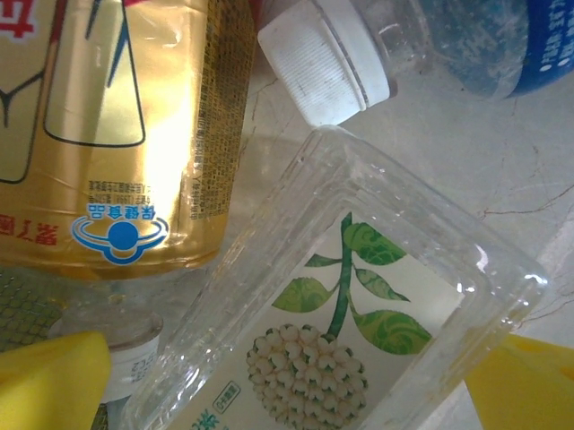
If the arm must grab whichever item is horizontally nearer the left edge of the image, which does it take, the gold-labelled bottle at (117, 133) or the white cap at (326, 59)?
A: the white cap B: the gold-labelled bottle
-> B: the gold-labelled bottle
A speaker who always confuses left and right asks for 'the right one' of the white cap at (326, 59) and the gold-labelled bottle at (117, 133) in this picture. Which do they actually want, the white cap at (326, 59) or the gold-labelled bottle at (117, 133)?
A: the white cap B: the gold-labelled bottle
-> B: the gold-labelled bottle
